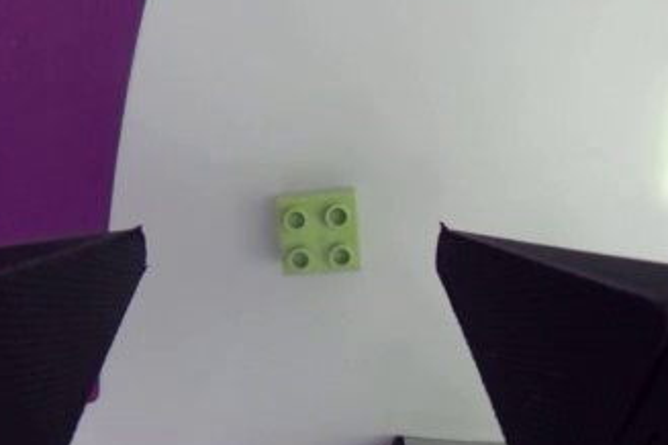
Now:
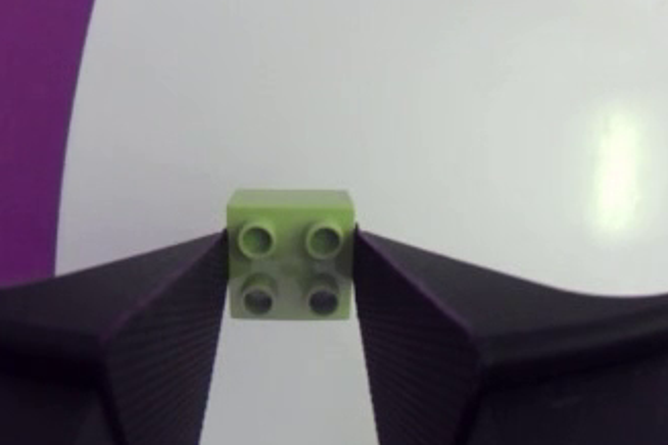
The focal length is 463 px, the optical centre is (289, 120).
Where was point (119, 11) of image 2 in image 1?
out of view
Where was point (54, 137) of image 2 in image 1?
[128, 14]
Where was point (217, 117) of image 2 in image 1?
out of view
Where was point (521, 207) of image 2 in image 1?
[597, 120]
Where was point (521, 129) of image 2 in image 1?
[601, 40]
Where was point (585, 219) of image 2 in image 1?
[659, 146]
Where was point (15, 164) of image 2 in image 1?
[87, 41]
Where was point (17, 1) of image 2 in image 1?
out of view
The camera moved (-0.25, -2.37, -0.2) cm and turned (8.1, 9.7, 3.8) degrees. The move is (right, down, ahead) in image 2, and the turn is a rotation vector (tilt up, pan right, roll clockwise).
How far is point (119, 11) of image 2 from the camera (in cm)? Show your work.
In image 1: out of view, so can't triangulate
Depth by eye: about 21.0 cm
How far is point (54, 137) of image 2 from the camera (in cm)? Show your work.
In image 1: (128, 14)
Lens distortion: too large to triangulate
Depth by eye: about 19.9 cm
